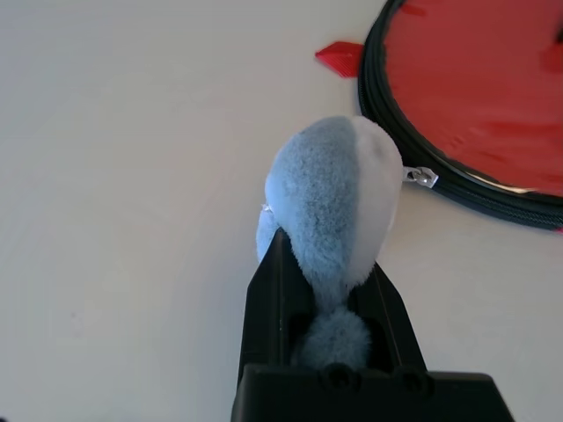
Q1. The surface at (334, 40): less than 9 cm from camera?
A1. No.

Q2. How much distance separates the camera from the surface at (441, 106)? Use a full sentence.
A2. The surface at (441, 106) sits 19 cm from the camera.

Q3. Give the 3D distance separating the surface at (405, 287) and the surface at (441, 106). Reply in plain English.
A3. Straight-line distance, the surface at (405, 287) to the surface at (441, 106): 10 cm.

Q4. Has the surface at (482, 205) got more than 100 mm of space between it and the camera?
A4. Yes.

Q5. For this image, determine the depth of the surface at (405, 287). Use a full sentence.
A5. The depth of the surface at (405, 287) is 16 cm.

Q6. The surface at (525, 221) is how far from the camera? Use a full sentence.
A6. Measured from the camera, the surface at (525, 221) is 16 cm away.

